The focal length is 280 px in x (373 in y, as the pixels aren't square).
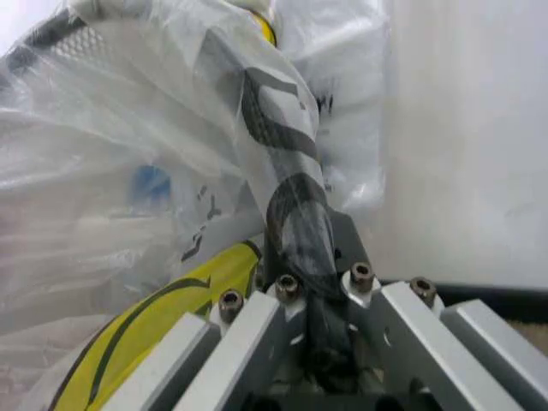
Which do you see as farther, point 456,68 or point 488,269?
point 488,269

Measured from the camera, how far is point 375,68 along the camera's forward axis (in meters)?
0.28

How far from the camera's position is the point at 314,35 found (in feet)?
0.92

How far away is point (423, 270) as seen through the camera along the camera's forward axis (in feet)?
1.45

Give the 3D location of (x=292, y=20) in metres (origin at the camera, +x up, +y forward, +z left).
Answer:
(0.142, 0.280, -0.019)

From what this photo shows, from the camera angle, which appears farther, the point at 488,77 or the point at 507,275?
the point at 507,275

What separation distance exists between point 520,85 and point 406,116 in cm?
11.5

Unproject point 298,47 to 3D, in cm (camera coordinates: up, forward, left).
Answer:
(12.5, 28.8, -2.5)

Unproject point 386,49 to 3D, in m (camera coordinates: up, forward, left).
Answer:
(0.118, 0.275, -0.112)

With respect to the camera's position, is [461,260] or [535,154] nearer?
[535,154]

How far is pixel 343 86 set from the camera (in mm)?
292

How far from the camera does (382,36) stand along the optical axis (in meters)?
0.27

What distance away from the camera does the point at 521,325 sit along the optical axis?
16.58 inches

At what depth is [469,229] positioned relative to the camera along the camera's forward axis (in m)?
0.39

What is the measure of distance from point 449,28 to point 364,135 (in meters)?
0.13

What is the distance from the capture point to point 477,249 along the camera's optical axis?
404 mm

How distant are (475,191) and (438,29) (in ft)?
0.56

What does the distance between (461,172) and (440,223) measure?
64 millimetres

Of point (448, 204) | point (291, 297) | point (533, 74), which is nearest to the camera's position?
point (291, 297)

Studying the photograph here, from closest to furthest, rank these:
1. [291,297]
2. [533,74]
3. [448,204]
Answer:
[291,297], [533,74], [448,204]

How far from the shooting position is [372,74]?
283 mm

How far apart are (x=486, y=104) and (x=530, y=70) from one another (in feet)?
0.14

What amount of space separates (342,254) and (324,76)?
0.728 ft
